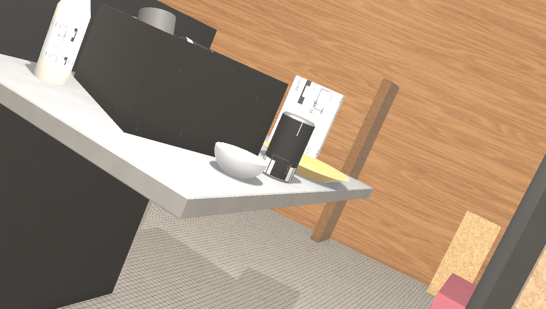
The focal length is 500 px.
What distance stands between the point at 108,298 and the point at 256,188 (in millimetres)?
1171

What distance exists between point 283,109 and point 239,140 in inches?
17.71

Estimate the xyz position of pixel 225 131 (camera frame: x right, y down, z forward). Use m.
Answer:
(-0.084, -0.041, 0.892)

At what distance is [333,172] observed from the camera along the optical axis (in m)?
1.21

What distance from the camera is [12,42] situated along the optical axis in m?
1.08

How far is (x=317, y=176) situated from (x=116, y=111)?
44.4 centimetres

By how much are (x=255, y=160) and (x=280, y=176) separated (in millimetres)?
78

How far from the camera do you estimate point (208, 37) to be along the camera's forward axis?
63.42 inches

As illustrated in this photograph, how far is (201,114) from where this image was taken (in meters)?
0.85

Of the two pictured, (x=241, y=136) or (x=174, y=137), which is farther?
(x=241, y=136)

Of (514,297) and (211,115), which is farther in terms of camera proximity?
(211,115)

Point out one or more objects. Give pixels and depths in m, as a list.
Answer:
- can (287,146): 0.917 m
- bowl (237,163): 0.790 m

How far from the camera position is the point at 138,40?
0.84m

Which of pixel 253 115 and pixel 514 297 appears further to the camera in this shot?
pixel 253 115

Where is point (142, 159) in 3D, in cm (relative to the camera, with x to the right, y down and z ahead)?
(-17.8, 0.7, 68.6)

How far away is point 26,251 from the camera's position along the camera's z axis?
136.1cm

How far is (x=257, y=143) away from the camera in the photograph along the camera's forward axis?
36.90 inches

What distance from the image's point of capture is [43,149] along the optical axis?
4.143ft
